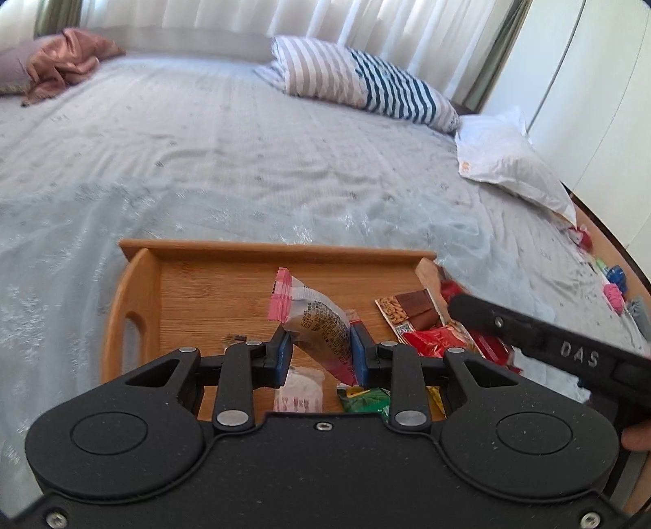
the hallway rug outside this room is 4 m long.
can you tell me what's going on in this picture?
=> a black gripper is held over a bed with pillows at the far end, facing a wooden tray that has several packaged snacks in it.
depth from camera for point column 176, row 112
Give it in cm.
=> About 53.9 centimetres
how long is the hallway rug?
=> 4 m
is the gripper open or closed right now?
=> it's open, with a gap between the fingers
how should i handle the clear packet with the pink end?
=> pinch it gently so the wrapper doesn't tear and the contents don't get crushed.
